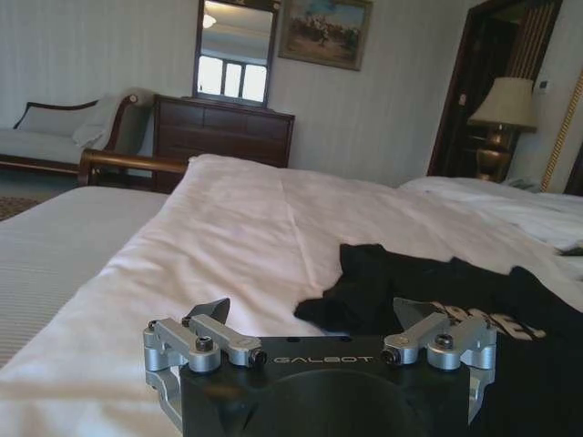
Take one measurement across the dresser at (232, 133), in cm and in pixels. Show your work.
Physical size: about 113.3 cm
Edges: (154, 125), (290, 140)
Size in the image = sqrt((290 - 154)^2 + (140 - 125)^2) = 137 px
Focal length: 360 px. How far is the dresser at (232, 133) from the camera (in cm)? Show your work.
Depth = focal length * physical size / size in the image = 360 * 113.3 / 137 = 297.7 cm
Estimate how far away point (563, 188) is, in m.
2.19
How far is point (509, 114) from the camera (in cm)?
229.4
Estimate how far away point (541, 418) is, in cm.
31.6
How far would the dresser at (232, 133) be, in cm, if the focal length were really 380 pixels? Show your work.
Depth = focal length * physical size / size in the image = 380 * 113.3 / 137 = 314.3 cm
